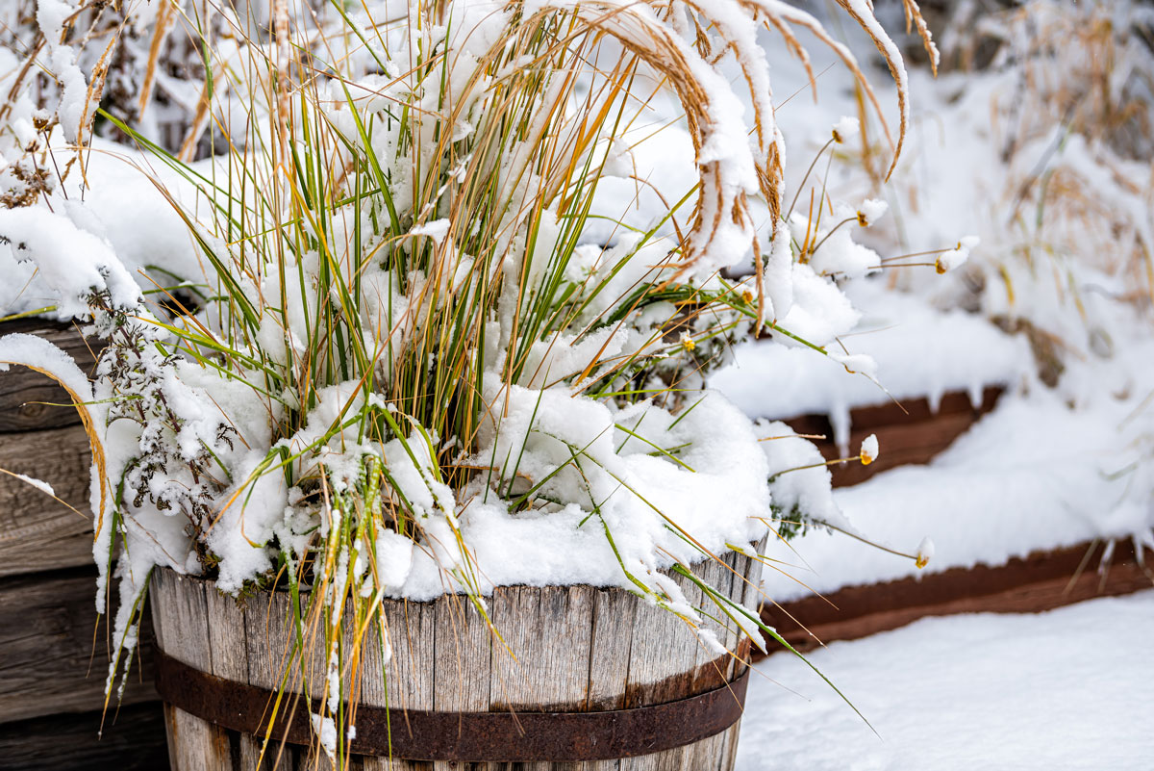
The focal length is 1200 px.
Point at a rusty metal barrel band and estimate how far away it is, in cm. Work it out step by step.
Position in the image: (461, 724)
Edge pixels: (161, 696), (738, 719)
Span in the image = √((738 − 161)² + (719 − 696)²) = 577 px
Physical span ≈ 56.0 cm
Depth = focal length × physical span / span in the image = 1200 × 56.0 / 577 = 116.5 cm
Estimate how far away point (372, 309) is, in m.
1.183
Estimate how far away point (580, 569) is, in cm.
112.0
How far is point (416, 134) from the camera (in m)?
1.140
